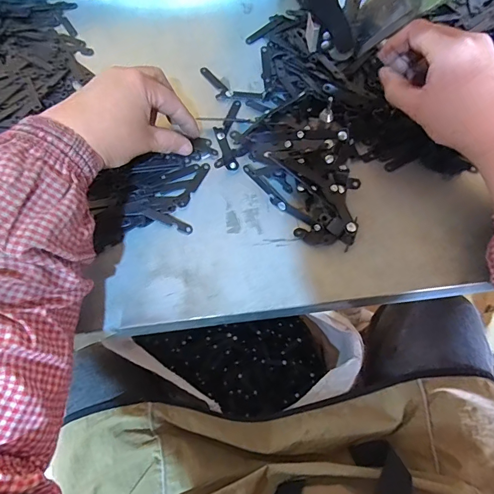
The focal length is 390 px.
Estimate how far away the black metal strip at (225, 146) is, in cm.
37.0
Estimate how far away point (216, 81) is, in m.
0.41
